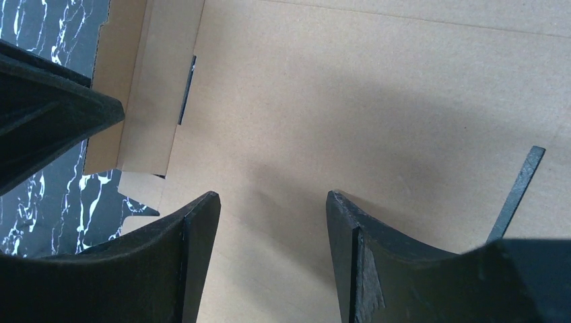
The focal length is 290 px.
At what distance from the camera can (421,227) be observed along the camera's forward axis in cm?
13.4

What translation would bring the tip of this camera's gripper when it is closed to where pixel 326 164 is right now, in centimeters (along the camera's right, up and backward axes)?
(3.0, 1.8, -0.7)

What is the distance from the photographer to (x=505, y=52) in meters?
0.117

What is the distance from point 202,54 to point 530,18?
17.5 centimetres

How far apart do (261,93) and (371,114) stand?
6.7cm

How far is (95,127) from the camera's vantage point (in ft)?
0.505

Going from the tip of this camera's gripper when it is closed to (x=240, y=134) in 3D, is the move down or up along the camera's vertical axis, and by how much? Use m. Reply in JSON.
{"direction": "up", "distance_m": 0.037}

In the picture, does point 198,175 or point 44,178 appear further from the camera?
point 44,178

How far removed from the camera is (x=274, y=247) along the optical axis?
174 millimetres

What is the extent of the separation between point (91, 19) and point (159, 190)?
17.5 cm

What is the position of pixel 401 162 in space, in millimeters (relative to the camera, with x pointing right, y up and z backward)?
(55, 1, -138)

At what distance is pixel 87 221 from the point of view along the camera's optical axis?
277mm

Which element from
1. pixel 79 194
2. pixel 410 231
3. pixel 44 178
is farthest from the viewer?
pixel 44 178

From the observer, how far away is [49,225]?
12.49 inches

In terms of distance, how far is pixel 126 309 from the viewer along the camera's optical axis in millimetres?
63

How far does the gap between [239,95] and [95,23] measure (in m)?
0.183

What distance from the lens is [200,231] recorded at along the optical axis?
11.7 cm

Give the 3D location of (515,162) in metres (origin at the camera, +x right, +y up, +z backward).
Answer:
(0.093, 0.001, -0.116)

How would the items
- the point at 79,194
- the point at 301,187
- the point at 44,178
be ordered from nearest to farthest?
the point at 301,187 → the point at 79,194 → the point at 44,178

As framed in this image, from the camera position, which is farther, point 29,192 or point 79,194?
point 29,192

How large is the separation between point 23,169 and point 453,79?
0.642ft

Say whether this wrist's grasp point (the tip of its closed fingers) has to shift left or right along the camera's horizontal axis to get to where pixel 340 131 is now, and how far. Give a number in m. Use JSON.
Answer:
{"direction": "right", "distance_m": 0.036}

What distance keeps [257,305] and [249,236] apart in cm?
4.3

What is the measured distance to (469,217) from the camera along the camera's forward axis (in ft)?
0.409

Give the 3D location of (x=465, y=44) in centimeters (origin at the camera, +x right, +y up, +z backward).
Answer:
(7.7, 5.2, -12.3)

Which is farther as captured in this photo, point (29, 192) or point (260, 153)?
point (29, 192)

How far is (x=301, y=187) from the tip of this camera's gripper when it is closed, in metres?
0.023
